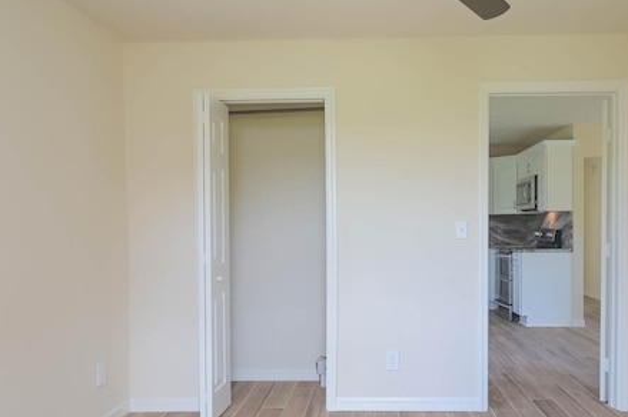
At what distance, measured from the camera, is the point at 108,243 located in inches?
102

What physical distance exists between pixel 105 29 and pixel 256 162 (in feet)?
4.54

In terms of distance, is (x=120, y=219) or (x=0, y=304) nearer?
(x=0, y=304)

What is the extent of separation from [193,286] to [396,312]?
139cm

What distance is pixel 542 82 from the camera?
106 inches

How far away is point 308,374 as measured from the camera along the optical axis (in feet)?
10.9

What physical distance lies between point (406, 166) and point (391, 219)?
0.37 m

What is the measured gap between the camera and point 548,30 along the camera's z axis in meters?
2.63

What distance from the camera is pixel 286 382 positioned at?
328cm

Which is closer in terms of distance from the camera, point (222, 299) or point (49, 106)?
point (49, 106)

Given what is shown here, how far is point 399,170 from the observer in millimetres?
2727

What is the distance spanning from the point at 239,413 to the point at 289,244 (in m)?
1.31

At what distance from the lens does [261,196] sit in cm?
343

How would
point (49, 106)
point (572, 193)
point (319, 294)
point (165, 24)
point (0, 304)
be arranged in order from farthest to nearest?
point (572, 193) > point (319, 294) > point (165, 24) > point (49, 106) > point (0, 304)

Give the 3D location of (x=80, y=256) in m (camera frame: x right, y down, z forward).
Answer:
(-1.34, 0.28, 2.35)

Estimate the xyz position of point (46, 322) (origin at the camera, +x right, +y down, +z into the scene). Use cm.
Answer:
(-137, 58, 208)

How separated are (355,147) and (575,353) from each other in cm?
309

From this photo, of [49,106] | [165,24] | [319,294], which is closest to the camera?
[49,106]

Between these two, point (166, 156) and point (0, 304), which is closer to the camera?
point (0, 304)

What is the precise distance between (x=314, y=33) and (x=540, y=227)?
14.3ft

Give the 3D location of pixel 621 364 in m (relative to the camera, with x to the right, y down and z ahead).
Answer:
(2.03, 1.04, 2.64)

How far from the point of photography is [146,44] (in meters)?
2.82

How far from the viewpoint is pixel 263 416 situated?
2674 mm
